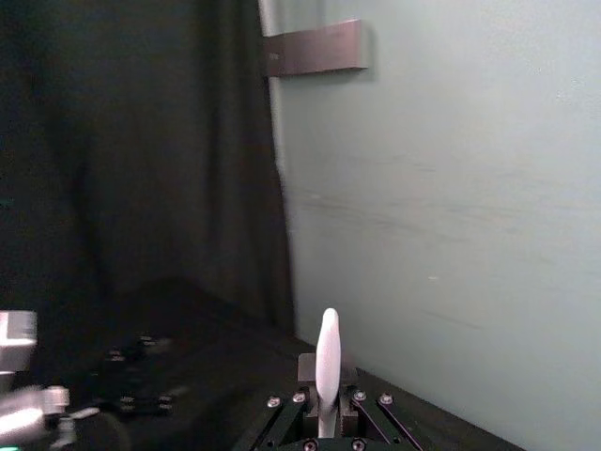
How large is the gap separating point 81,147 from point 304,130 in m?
0.50

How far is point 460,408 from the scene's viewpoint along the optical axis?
34.43 inches

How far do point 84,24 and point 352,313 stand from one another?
35.22 inches

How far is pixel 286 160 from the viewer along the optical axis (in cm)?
99.1

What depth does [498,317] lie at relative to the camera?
0.75 metres

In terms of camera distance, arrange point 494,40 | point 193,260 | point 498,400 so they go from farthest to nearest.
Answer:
point 193,260
point 498,400
point 494,40

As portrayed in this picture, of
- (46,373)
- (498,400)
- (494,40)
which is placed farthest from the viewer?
(498,400)

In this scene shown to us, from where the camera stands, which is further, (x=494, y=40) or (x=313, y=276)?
(x=313, y=276)

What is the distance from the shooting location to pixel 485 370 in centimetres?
80.1

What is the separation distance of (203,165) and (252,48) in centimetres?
30.3

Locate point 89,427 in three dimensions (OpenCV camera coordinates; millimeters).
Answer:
(-310, 298, 540)

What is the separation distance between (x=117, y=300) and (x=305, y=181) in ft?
1.79

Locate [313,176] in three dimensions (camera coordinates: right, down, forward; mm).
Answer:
(34, -128, 950)

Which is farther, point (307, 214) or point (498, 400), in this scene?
point (307, 214)

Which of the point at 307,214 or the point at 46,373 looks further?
the point at 307,214

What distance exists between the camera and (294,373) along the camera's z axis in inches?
24.17

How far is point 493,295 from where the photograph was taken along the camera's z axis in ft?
2.44

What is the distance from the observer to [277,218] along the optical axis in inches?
39.58

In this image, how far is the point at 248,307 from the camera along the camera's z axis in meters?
1.10

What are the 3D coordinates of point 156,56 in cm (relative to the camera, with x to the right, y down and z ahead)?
(-31.3, -36.9, 80.0)

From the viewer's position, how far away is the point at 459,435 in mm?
484

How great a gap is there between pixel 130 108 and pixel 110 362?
557mm

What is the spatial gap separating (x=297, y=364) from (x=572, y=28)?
2.218ft
